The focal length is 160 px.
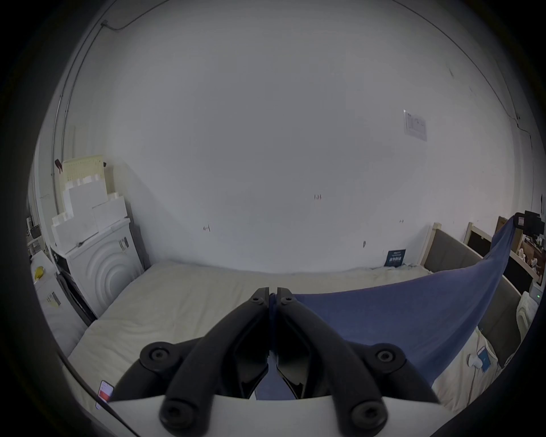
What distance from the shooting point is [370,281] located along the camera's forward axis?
79.4 cm

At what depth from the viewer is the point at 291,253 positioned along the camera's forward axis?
0.951 m

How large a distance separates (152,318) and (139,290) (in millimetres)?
257

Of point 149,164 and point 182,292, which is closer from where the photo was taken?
point 182,292

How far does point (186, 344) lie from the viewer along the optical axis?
51 mm

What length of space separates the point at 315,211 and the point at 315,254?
0.273 m

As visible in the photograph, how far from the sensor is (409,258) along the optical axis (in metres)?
0.931

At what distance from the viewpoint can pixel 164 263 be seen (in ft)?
3.085

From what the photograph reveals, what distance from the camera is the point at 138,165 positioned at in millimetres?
818

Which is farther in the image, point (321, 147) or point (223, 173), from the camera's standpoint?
point (223, 173)

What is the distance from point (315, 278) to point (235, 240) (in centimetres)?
53.2

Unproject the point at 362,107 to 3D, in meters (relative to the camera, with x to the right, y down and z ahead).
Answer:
(0.482, -0.608, 0.653)

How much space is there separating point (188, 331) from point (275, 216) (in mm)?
715

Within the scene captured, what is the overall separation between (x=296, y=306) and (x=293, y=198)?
787 mm

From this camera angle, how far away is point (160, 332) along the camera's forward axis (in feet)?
1.510

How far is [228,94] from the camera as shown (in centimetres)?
67.2

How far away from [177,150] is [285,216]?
2.462 feet

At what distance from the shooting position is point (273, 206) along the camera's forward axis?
2.847 ft

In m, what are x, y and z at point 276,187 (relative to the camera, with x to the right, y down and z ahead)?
(0.015, -0.163, 0.834)

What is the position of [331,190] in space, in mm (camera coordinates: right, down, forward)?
(311, -154, 820)

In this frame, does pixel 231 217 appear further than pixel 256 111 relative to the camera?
Yes
